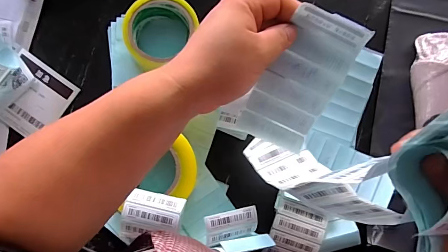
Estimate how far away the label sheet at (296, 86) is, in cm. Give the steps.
Edge pixels: (338, 14), (265, 141)
True size ≈ 13.8 cm
Size in pixels = √((338 − 265)² + (141 − 14)²) = 146 px
Focal length ≈ 320 px
Depth = focal length × true size ÷ size in pixels = 320 × 13.8 ÷ 146 = 30.2 cm
